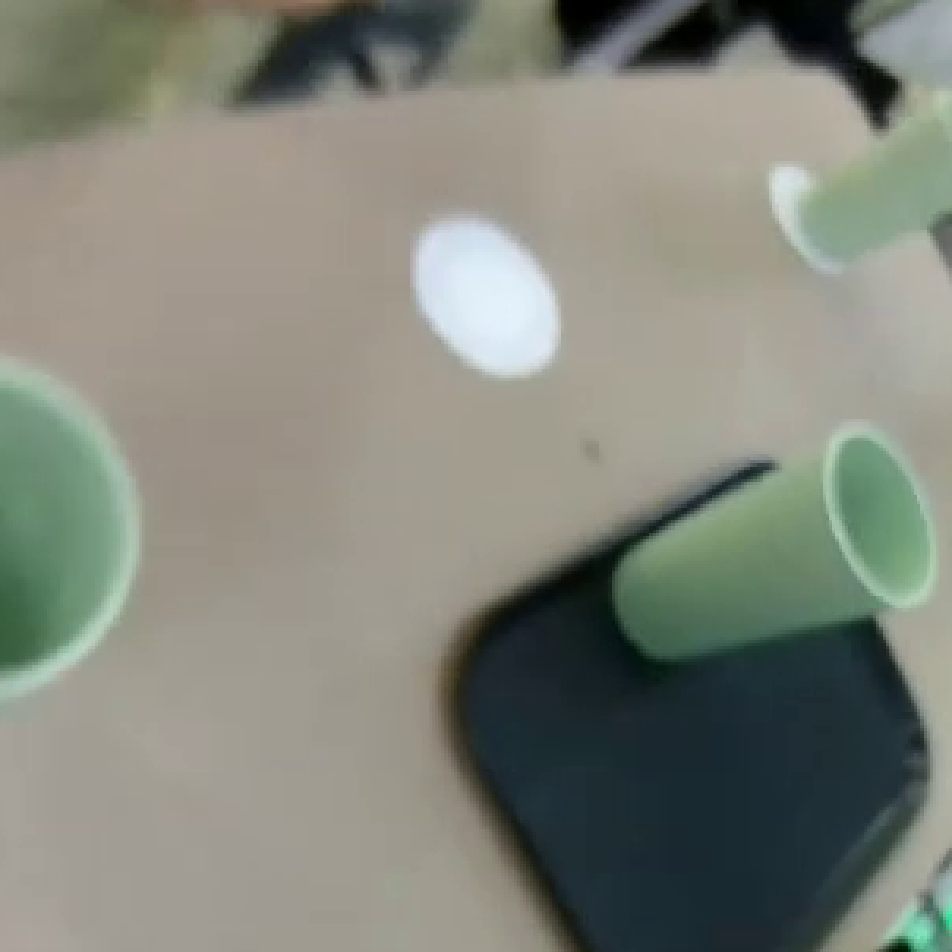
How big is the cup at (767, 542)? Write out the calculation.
Actual size ~ 17.0 cm
Edge pixels: (614, 580), (929, 504)
Size in pixels = sqrt((929 - 614)**2 + (580 - 504)**2) = 324 px
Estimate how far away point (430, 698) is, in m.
0.533
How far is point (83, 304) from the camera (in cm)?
46.2
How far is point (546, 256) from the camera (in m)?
0.658
